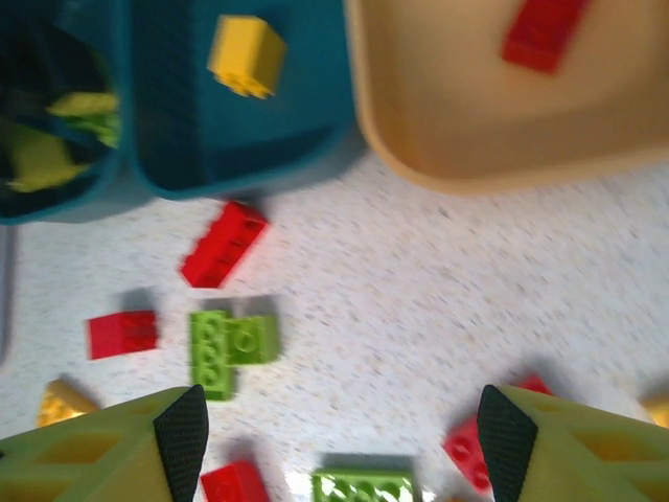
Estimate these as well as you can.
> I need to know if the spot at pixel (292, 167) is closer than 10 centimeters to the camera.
no
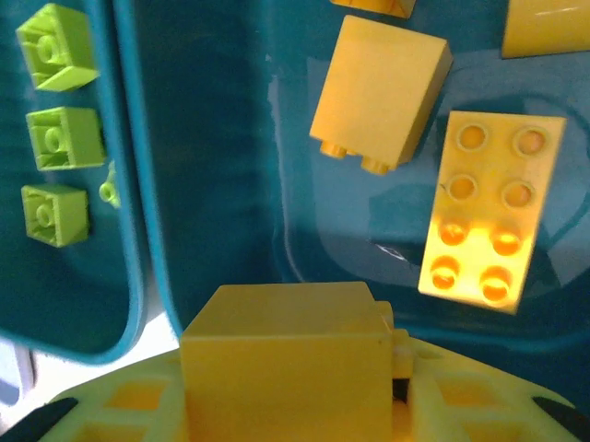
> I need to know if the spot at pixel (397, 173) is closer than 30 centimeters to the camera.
yes
